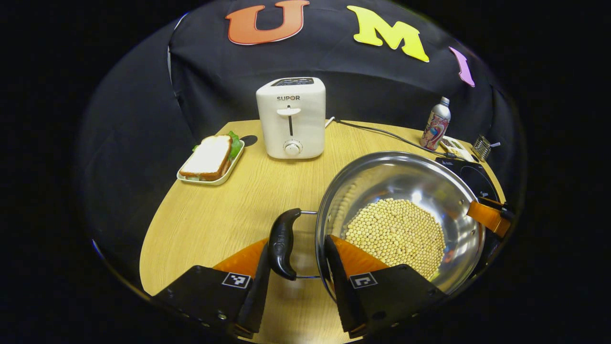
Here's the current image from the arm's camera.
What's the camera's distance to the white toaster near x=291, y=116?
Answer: 22.1 cm
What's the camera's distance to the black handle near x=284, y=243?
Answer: 11.7 cm
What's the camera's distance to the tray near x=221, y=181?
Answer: 23.9 cm
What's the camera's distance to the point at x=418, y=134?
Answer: 39.9 cm
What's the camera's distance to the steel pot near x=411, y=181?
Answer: 20.8 cm
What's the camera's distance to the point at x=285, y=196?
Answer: 23.0 cm
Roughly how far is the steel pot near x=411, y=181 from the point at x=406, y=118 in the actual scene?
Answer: 48.5 cm
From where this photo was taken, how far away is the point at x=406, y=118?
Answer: 50.2 cm
